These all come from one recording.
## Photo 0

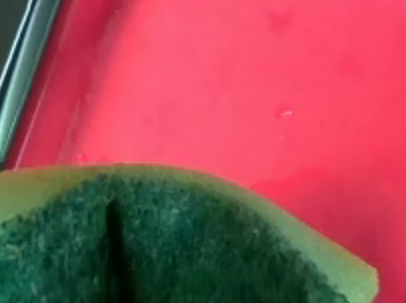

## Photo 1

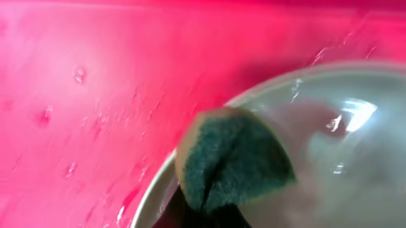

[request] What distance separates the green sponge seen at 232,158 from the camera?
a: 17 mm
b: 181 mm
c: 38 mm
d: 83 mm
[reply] d
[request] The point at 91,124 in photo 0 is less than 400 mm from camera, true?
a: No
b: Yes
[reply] b
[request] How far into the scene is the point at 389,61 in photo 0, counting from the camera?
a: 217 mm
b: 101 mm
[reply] a
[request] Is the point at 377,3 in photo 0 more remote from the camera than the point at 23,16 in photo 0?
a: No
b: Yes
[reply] b
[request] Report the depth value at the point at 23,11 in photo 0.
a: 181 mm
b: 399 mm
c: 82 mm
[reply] a
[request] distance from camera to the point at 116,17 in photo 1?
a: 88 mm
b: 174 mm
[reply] a
